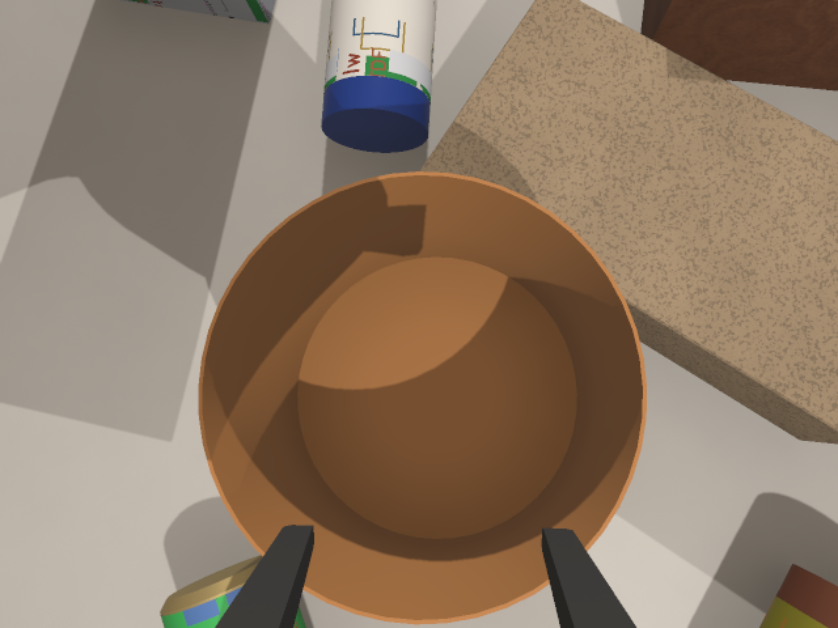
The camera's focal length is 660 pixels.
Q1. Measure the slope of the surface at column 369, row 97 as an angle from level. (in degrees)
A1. 2

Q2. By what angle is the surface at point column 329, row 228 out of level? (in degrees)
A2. 90

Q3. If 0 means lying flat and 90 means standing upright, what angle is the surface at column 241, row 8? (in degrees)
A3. 90

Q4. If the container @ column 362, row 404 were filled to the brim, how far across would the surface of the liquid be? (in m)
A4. 0.133

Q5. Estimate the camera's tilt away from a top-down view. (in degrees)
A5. 9

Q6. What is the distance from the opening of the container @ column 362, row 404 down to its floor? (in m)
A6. 0.111

